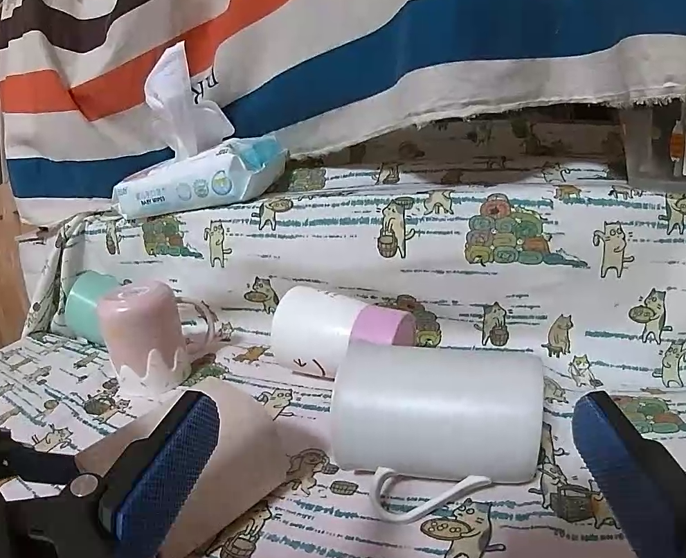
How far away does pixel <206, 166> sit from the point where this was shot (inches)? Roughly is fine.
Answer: Estimated at 17 inches.
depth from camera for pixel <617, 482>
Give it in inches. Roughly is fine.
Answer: That's 3 inches.
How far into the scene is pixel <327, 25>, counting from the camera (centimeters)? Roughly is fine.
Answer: That's 39 centimeters.
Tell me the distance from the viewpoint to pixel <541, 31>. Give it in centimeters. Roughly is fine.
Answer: Its depth is about 30 centimeters.
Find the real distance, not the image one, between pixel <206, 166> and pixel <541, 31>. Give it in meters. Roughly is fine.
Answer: Best guess: 0.36 meters.
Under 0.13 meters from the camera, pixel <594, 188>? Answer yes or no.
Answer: No.
